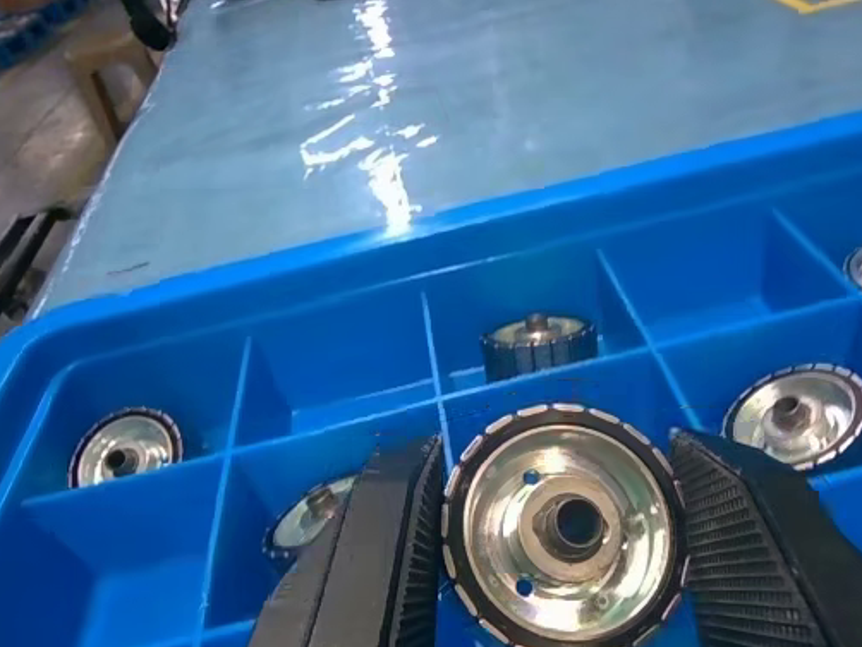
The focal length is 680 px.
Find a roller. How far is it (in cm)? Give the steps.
Pixel: (569, 541)
Edge pixels: (446, 541), (679, 529)
Span in the image = sqrt((679 - 446)**2 + (541 - 529)**2) = 233 px
Actual span ~ 3.3 cm
Depth = focal length * actual span / span in the image = 680 * 3.3 / 233 = 9.6 cm
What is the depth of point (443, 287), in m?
0.187
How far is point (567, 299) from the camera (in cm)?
19.5
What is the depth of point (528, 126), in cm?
40.9
